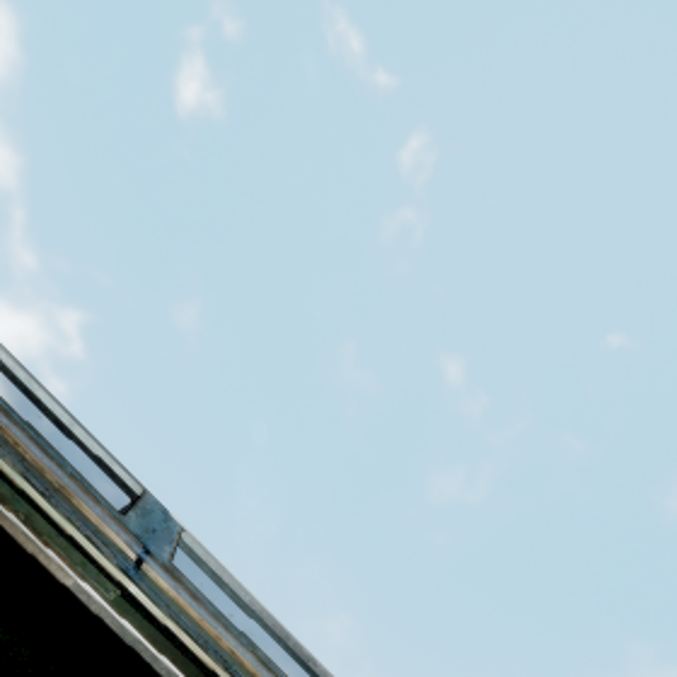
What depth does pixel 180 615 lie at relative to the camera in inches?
71.1

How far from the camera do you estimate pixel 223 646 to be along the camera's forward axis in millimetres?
1888

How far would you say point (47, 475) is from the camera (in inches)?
74.0

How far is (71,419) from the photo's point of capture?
8.93ft

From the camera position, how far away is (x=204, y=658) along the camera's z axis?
4.95ft

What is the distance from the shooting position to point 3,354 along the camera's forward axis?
8.90 ft

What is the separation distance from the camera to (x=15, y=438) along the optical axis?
1.92 metres
